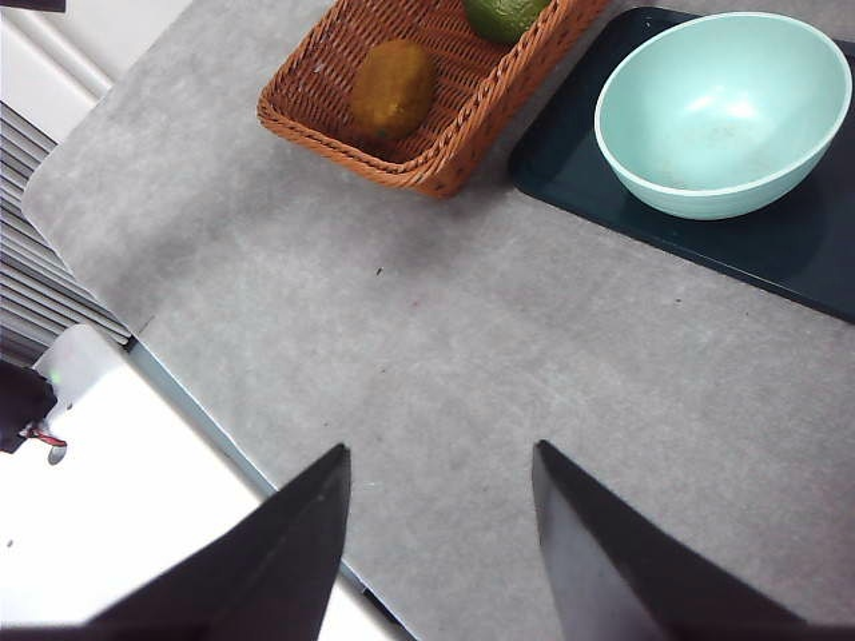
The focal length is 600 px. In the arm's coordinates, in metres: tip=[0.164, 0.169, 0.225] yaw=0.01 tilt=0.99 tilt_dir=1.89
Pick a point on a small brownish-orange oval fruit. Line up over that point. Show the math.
Small brownish-orange oval fruit: pixel (390, 90)
Spot straight below the gripper: (619, 591)
Offset right in the picture ≈ -0.099 m
Offset up in the picture ≈ 0.323 m
Picture right, in the arm's axes = (cos(yaw), sin(yaw)) = (cos(0.01), sin(0.01)) = (1.000, 0.010)
Picture up, in the arm's axes = (-sin(yaw), cos(yaw)) = (-0.010, 1.000)
Move = offset right × picture right + offset up × picture up = -0.099 × (1.000, 0.010) + 0.323 × (-0.010, 1.000) = (-0.102, 0.322) m
Goal = tip + move = (0.164, 0.169) + (-0.102, 0.322) = (0.062, 0.491) m
Length of the move = √((-0.102)² + 0.322²) = 0.338 m
Already lined up (within 0.02 m)? 0.338 ≥ 0.02, so no
